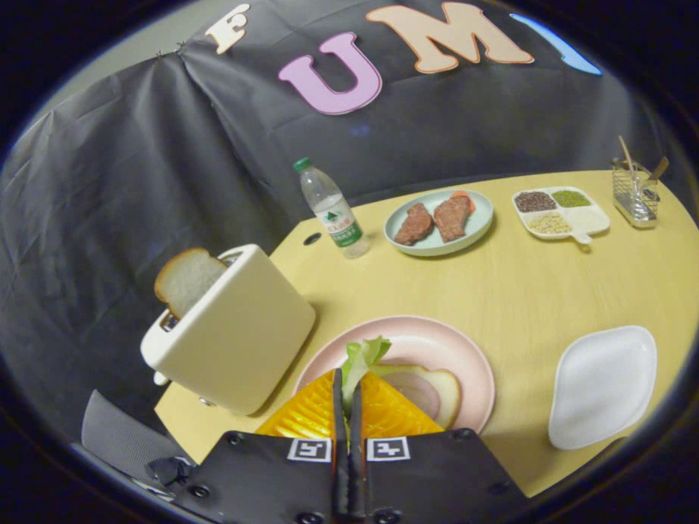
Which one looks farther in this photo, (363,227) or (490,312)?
(363,227)

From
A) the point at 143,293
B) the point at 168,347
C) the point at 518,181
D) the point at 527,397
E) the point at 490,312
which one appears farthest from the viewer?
the point at 143,293

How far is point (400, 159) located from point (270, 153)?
18.25 inches

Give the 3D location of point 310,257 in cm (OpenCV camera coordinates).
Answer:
(-9.1, -1.2, 58.2)

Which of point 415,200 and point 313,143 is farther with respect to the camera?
point 313,143

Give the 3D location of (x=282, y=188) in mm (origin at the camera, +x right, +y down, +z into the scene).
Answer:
(-251, -319, 870)

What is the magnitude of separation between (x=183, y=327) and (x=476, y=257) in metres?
0.393

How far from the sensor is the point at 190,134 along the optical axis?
660mm

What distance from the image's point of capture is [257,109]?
0.693m

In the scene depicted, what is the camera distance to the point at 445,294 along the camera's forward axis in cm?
31.3

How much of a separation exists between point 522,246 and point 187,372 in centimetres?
47.2

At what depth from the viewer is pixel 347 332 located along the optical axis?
287mm

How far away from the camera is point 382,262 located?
0.438m

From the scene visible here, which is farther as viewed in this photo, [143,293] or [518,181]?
[143,293]

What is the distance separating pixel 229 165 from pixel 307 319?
30.62 inches

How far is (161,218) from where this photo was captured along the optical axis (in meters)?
0.626

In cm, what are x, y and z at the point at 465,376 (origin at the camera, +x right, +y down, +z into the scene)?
(10.9, 12.2, 19.1)

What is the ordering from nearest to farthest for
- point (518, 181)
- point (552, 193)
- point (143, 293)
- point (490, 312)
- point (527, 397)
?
point (527, 397), point (490, 312), point (552, 193), point (518, 181), point (143, 293)

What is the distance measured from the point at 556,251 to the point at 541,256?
0.028 meters

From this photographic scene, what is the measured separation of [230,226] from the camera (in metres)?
0.816

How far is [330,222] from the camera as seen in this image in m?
0.439

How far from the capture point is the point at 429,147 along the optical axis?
62.0 centimetres

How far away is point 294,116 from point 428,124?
1.449 ft
